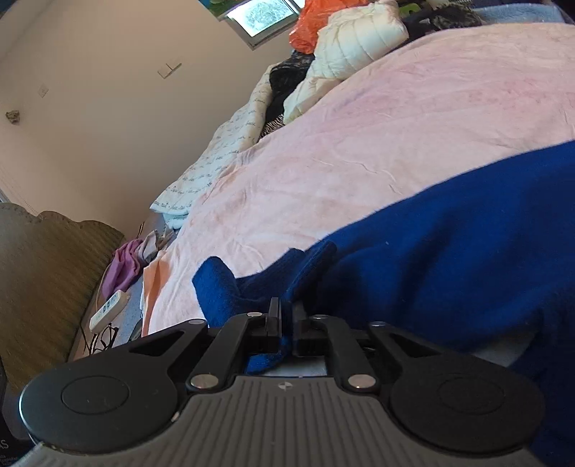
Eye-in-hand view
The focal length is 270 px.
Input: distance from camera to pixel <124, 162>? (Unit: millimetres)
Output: Approximately 1735 mm.
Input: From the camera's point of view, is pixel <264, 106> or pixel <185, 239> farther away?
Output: Pixel <264, 106>.
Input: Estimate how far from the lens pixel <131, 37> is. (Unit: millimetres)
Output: Approximately 1330 mm.
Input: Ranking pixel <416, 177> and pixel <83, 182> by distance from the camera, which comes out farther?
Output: Pixel <83, 182>.
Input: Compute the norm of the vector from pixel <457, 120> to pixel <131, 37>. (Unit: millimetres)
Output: Approximately 2227 mm.
